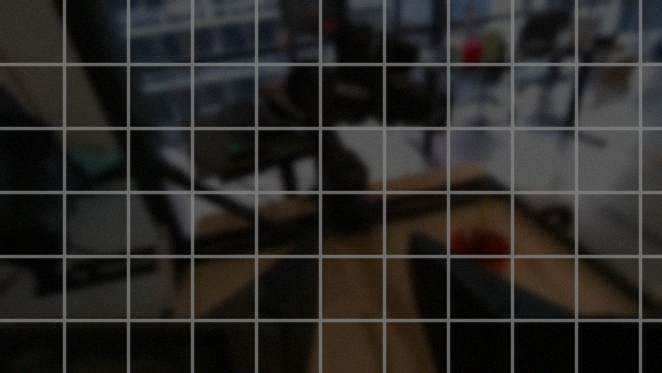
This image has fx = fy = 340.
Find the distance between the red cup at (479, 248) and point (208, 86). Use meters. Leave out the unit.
3.48
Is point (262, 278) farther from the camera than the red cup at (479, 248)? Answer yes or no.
no
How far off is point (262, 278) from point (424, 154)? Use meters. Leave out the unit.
2.95
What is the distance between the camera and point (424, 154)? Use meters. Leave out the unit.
2.90
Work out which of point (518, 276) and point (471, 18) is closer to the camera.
point (518, 276)
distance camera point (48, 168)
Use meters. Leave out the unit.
2.64
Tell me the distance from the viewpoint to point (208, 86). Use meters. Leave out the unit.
3.43
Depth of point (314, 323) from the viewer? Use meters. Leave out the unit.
0.09
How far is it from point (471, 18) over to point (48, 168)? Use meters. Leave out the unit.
4.00
